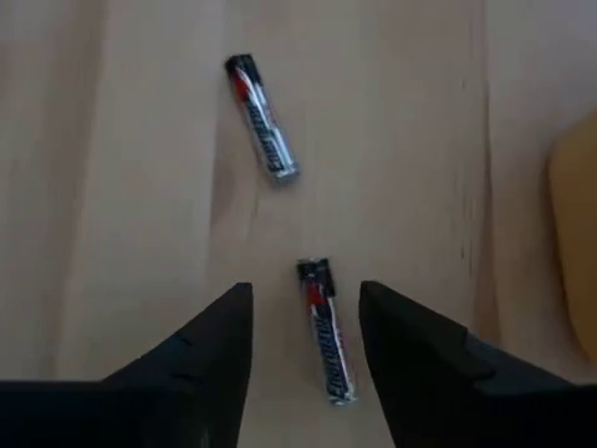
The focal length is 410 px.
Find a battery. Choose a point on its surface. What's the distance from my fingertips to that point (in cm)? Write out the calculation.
Where the fingertips would meet: at (302, 296), depth ≈ 10.9 cm
Battery: at (275, 154), depth ≈ 12.7 cm
Forward = object depth − fingertip depth = 12.7 − 10.9 = 1.8 cm
Right of the fingertips ≈ -0.7 cm
Down from the fingertips ≈ -4.1 cm
Straight-line distance = √(forward² + right² + down²) = √(1.8² + (-0.7)² + (-4.1)²) = 4.5 cm
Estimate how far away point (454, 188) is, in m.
0.131
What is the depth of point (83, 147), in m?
0.131
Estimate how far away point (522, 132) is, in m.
0.134
